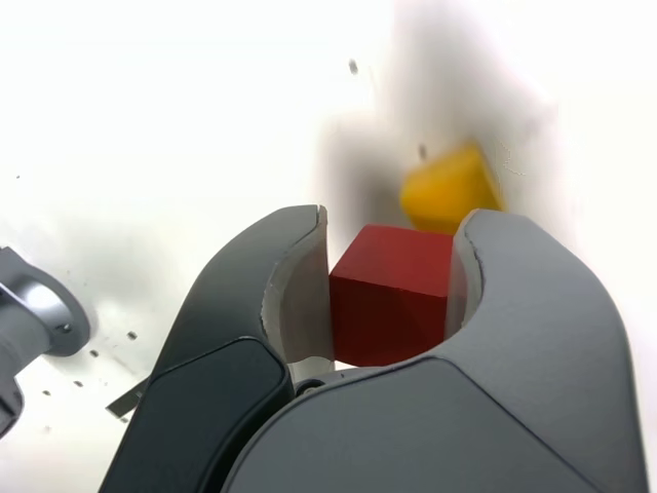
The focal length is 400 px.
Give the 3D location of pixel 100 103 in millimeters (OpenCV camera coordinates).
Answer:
(-144, -92, 255)

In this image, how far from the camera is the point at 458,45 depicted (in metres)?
0.189

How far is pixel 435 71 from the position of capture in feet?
0.645

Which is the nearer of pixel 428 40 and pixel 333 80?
pixel 428 40

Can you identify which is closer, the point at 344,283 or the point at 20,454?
the point at 344,283

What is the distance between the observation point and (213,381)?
0.222 feet

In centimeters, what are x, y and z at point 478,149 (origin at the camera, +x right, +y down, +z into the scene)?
(8.0, -5.1, 20.9)

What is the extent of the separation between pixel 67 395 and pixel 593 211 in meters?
0.541

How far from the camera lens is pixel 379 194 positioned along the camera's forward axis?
0.237 meters

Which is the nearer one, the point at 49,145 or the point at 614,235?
the point at 614,235

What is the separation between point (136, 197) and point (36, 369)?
0.303 m

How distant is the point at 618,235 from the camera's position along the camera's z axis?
0.697 ft

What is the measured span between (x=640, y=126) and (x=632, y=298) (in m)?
0.100

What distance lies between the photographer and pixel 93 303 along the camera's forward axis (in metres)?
0.360

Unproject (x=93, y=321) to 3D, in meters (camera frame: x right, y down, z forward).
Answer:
(-0.218, 0.070, 0.374)

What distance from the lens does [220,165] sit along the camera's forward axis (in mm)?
255

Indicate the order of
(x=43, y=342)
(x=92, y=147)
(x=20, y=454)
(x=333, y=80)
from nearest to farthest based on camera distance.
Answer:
(x=333, y=80), (x=92, y=147), (x=43, y=342), (x=20, y=454)

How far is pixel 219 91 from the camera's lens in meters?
0.231

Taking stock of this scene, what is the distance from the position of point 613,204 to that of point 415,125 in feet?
0.362

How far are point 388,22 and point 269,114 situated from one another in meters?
0.080

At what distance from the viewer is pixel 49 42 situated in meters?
0.242

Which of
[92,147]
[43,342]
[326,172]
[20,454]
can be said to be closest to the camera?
[326,172]

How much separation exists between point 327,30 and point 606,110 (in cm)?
13.8
